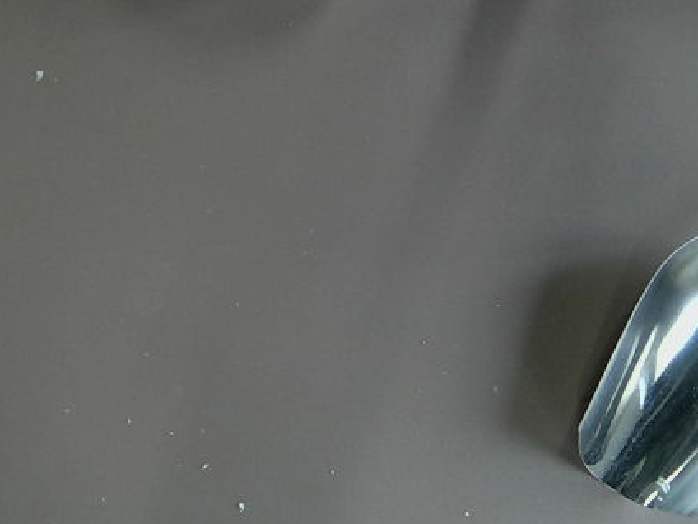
Please report the distance between the lens and point (279, 277). [millimetres] Leave out the unit.
402
What's the camera's distance to point (568, 206), in millimetres? Leave out the unit.
401
Estimate the distance that separates point (279, 277) and point (25, 495). [millimetres] Leave out the unit.
168
